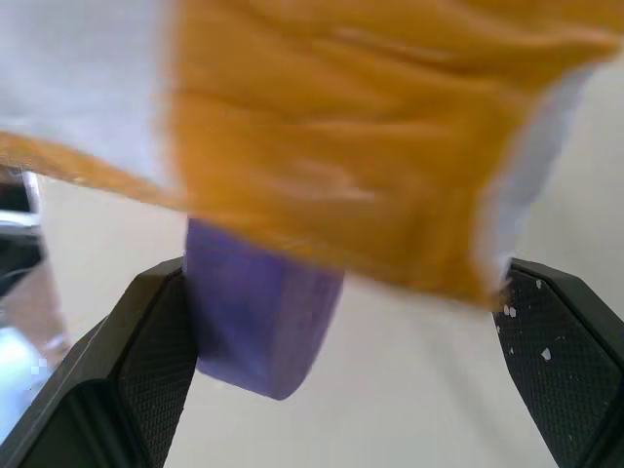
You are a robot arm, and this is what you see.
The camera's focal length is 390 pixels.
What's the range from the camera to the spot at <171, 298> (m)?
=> Maybe 0.074 meters.
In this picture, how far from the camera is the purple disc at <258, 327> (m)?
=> 0.079 meters.
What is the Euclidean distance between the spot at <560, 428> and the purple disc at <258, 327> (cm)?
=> Around 5.9 centimeters, point to point.
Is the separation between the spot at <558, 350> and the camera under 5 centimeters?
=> No
